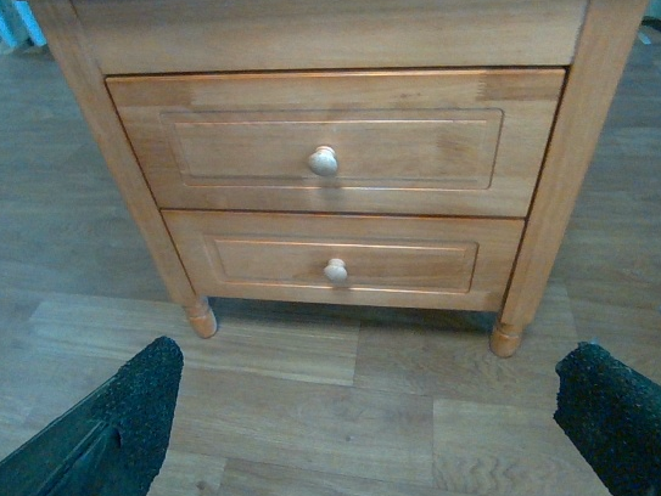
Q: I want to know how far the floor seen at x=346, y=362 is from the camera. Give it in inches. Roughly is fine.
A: 26 in.
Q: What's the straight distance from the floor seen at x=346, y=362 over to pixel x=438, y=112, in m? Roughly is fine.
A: 0.39 m.
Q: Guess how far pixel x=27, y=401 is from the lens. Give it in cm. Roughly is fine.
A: 66 cm.
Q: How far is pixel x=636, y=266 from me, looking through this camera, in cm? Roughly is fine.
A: 74 cm.
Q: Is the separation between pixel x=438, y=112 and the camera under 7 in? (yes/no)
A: No.
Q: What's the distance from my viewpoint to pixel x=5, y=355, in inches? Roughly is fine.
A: 28 in.
